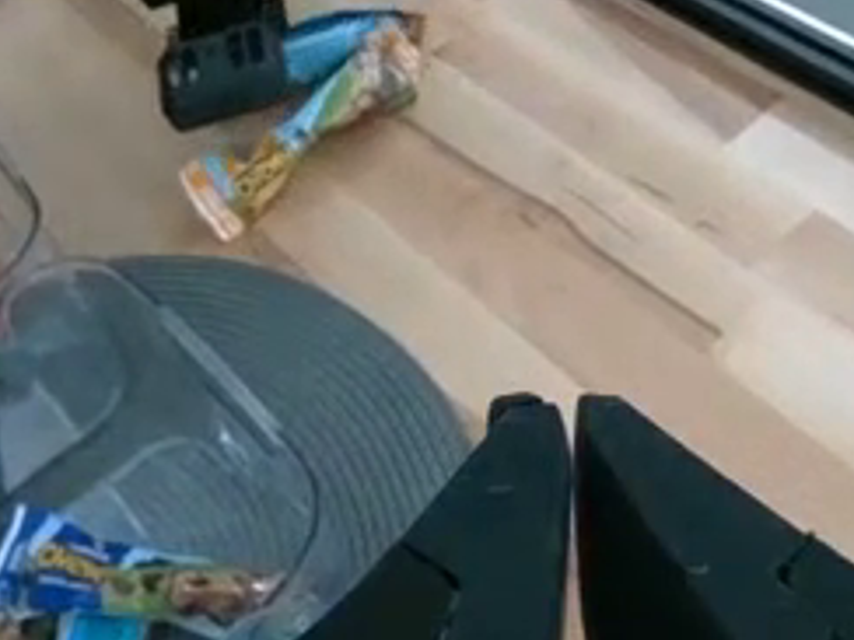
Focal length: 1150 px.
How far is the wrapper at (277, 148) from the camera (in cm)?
57.9
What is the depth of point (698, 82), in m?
0.552
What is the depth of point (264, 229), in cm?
55.0
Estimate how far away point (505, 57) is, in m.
0.590
